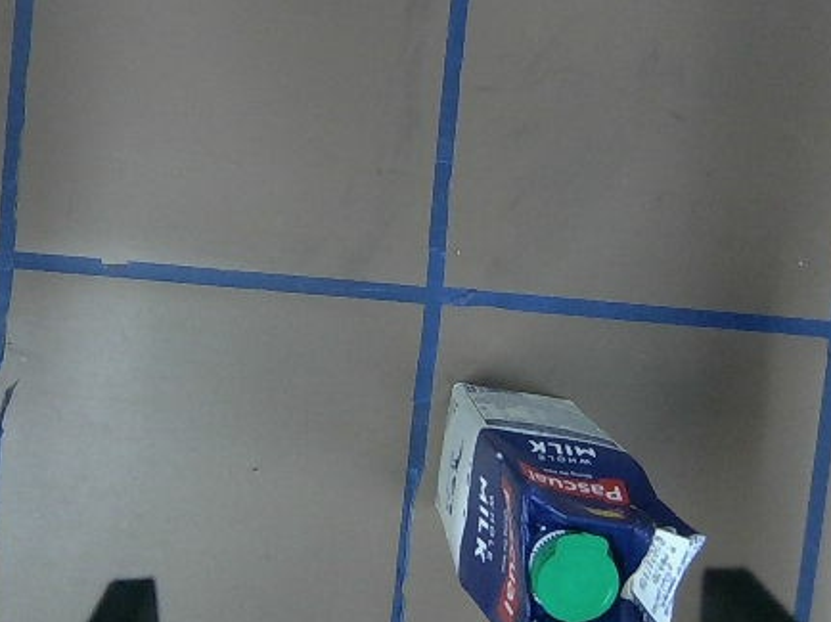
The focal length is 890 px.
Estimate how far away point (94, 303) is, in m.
0.51
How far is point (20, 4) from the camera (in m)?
0.50
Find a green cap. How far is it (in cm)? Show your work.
Pixel: (573, 573)
Opposite edges: (531, 577), (617, 577)
Size in the image = 617 - 531 = 86 px
Actual size: about 3.1 cm
Distance = focal length * actual size / size in the image = 890 * 3.1 / 86 = 32.1 cm
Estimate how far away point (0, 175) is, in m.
0.50
